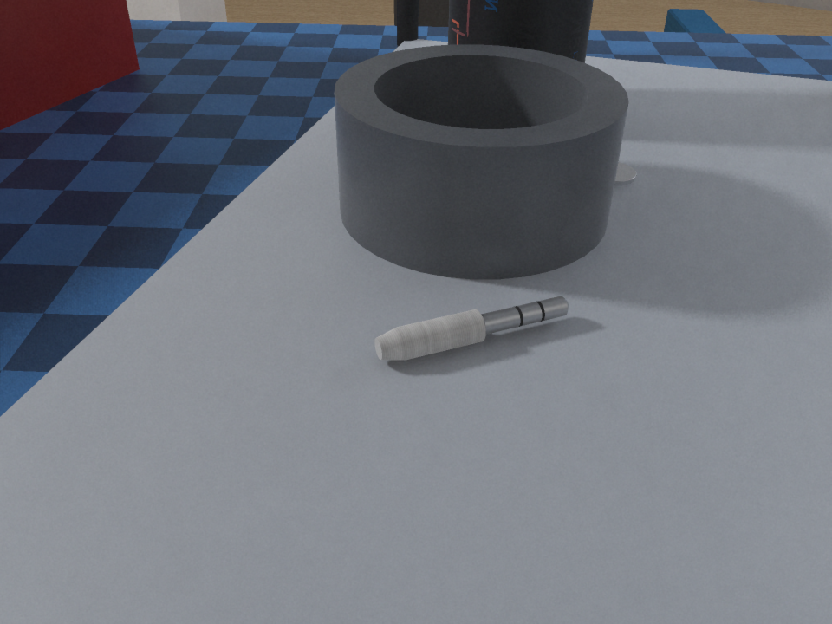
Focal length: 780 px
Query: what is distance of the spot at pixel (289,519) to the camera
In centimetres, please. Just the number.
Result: 18.2
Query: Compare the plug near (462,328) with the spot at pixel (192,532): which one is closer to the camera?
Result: spot at pixel (192,532)
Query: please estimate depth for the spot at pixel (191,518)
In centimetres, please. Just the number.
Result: 18.2
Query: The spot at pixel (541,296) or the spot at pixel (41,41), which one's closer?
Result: spot at pixel (541,296)
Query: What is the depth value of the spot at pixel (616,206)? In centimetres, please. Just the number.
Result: 31.1
